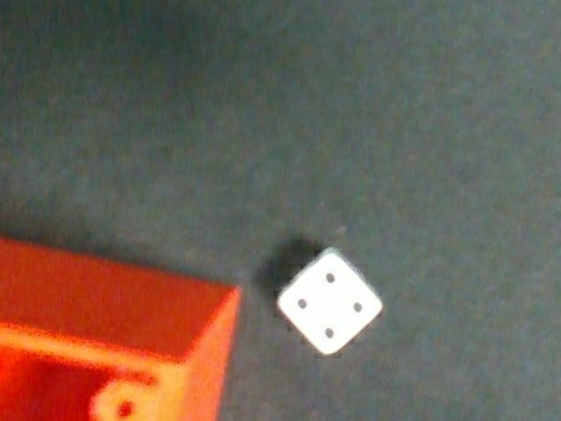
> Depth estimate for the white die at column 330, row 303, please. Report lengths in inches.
8.6 in.
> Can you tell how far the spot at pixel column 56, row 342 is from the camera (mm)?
158 mm.
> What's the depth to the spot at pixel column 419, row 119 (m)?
0.230 m.
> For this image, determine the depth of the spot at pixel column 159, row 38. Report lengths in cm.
23.2 cm.
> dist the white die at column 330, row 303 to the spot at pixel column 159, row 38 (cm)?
7.1 cm.
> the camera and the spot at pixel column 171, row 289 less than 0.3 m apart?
Yes.
